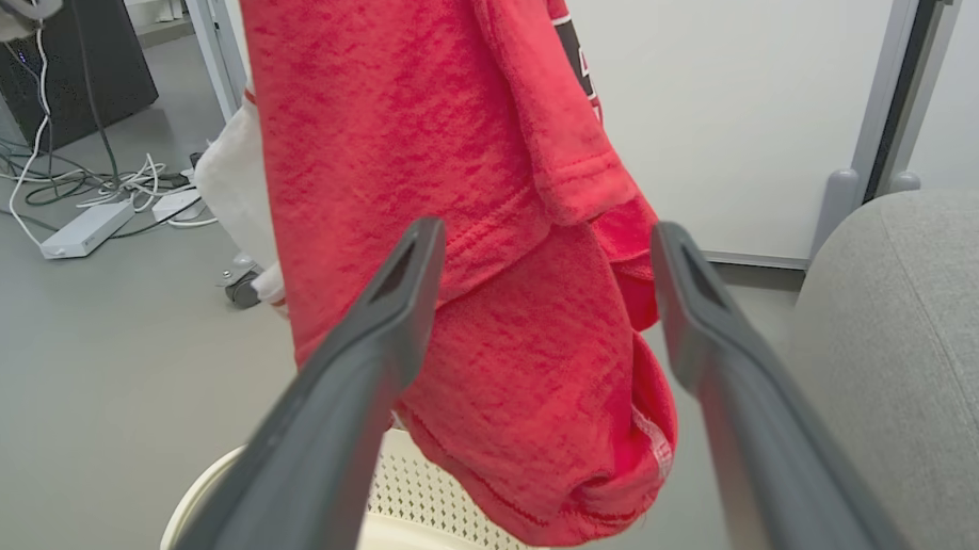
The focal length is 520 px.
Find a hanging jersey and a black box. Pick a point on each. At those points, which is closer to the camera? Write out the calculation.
Hanging jersey: at (406, 96), depth ≈ 14.7 cm
Black box: at (103, 57), depth ≈ 171.1 cm
Depths: 14.7 < 171.1
Closer to the camera: hanging jersey
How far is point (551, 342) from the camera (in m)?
0.173
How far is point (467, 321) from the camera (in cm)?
16.3
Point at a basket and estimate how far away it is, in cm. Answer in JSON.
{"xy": [428, 511], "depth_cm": 52.7}
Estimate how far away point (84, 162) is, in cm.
145.4
